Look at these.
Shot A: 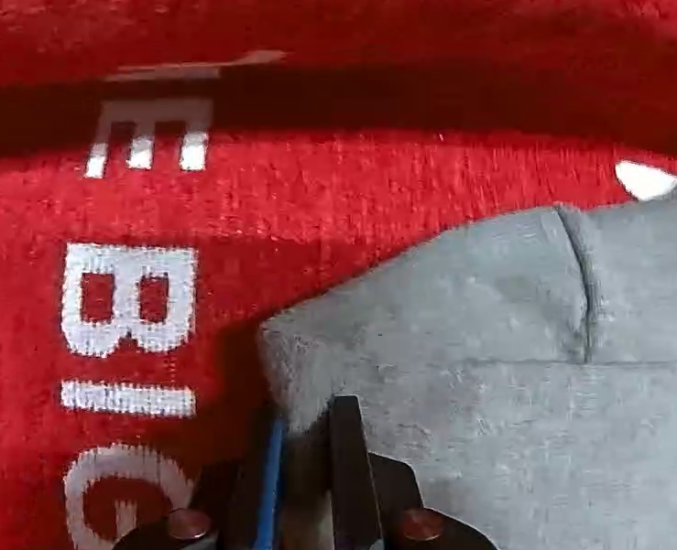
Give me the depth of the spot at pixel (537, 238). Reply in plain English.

Looking through the camera, the spot at pixel (537, 238) is about 152 millimetres away.

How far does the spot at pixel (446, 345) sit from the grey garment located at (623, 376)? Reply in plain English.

A string stretched from the grey garment located at (623, 376) to the spot at pixel (446, 345) would measure 56 millimetres.

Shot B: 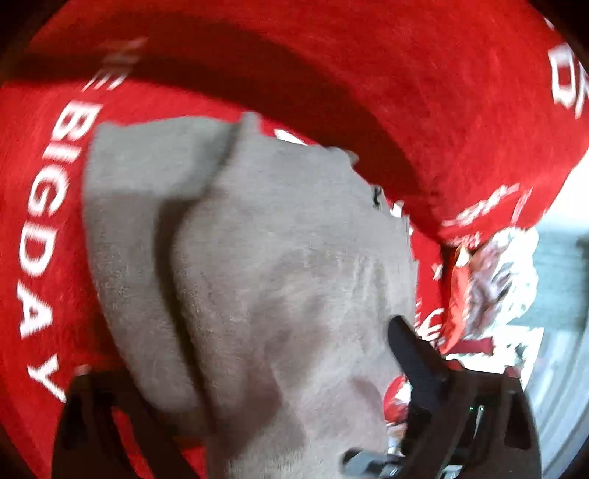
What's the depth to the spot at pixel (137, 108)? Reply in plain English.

By my estimate, the spot at pixel (137, 108) is 117 millimetres from the camera.

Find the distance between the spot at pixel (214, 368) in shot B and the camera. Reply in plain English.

The distance from the camera to the spot at pixel (214, 368) in shot B is 100 millimetres.

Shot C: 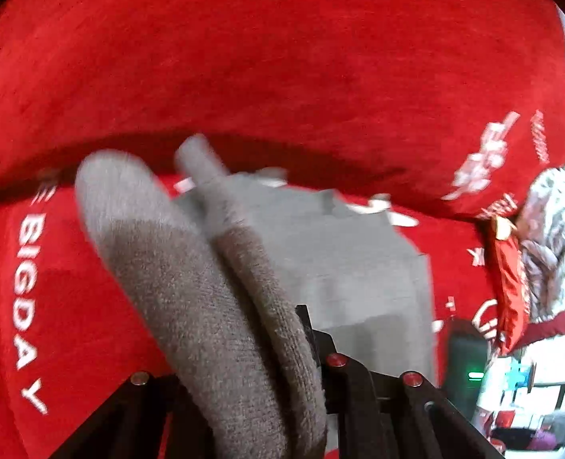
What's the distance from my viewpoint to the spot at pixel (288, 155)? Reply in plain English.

The distance from the camera to the spot at pixel (288, 155) is 242 millimetres.

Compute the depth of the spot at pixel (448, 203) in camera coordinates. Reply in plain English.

Seen from the camera, the spot at pixel (448, 203) lies at a depth of 386 millimetres.

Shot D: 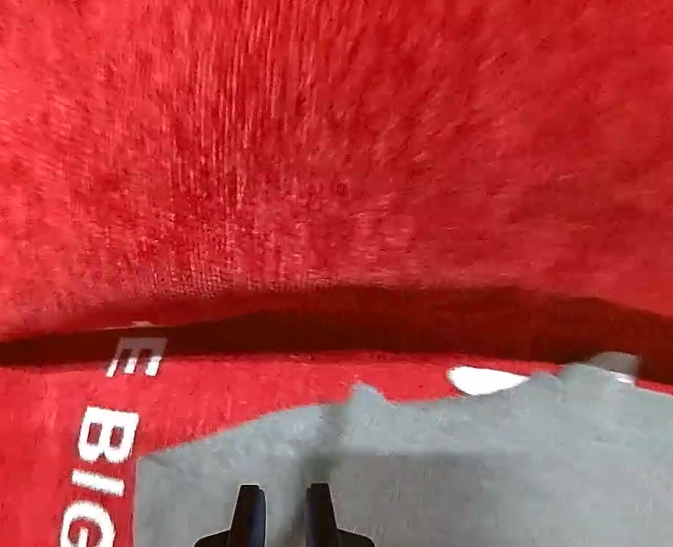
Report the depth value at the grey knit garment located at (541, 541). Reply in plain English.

By my estimate, the grey knit garment located at (541, 541) is 161 millimetres from the camera.

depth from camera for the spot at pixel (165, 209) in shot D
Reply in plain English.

Along the camera's viewing axis, the spot at pixel (165, 209) in shot D is 139 millimetres out.

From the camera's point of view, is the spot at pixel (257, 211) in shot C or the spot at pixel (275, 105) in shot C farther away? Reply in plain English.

Depth comparison of the spot at pixel (275, 105) in shot C and the spot at pixel (257, 211) in shot C: the farther is the spot at pixel (257, 211) in shot C.

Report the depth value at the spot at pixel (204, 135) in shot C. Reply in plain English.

The z-distance from the camera to the spot at pixel (204, 135) in shot C is 198 millimetres.

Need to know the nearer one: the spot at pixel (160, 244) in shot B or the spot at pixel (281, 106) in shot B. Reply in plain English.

Out of the spot at pixel (160, 244) in shot B and the spot at pixel (281, 106) in shot B, closest to the camera is the spot at pixel (160, 244) in shot B.

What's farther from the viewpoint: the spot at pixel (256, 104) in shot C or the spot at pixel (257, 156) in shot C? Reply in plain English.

Between the spot at pixel (256, 104) in shot C and the spot at pixel (257, 156) in shot C, the object deeper in the scene is the spot at pixel (257, 156) in shot C.

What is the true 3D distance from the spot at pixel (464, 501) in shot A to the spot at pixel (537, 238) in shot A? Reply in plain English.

The real-world distance between the spot at pixel (464, 501) in shot A and the spot at pixel (537, 238) in shot A is approximately 74 millimetres.

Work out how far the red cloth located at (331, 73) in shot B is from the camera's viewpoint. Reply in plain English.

The red cloth located at (331, 73) in shot B has a depth from the camera of 132 millimetres.

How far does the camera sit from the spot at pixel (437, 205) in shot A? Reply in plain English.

From the lens, the spot at pixel (437, 205) in shot A is about 165 millimetres away.

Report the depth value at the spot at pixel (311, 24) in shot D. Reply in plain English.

The spot at pixel (311, 24) in shot D appears at a camera distance of 110 millimetres.

